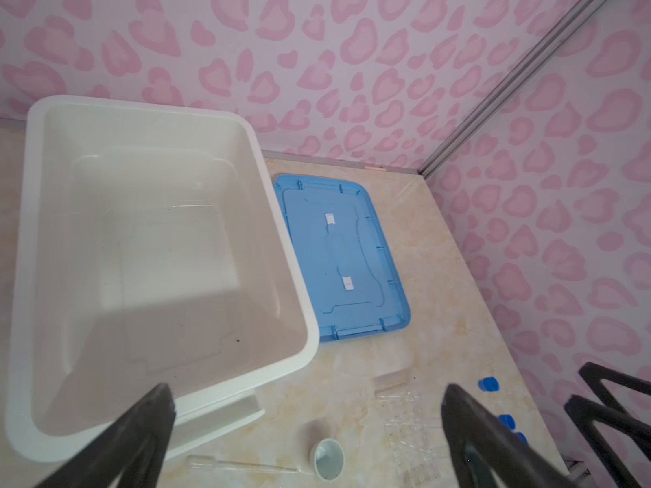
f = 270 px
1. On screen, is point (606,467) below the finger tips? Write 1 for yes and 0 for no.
1
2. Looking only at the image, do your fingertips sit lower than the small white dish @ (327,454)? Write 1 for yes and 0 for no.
0
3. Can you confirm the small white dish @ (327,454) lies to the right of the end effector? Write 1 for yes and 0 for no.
1
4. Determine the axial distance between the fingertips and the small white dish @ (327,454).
6.0 in
